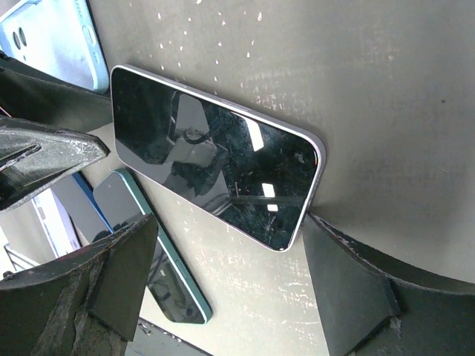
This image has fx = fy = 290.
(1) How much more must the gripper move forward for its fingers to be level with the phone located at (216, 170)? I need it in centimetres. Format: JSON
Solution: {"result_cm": 3}
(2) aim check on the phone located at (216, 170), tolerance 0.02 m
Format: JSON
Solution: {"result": true}
